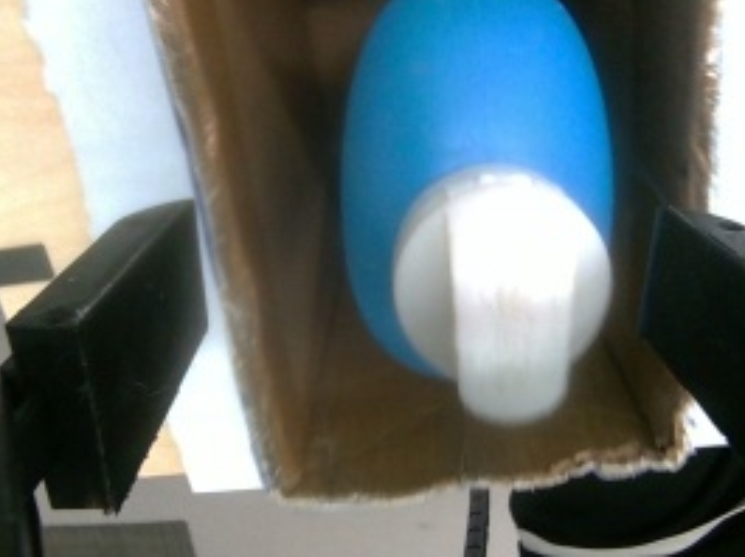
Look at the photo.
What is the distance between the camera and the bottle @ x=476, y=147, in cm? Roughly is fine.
~10 cm
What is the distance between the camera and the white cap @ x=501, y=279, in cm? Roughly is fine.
~8 cm
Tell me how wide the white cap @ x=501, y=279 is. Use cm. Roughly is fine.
~3 cm
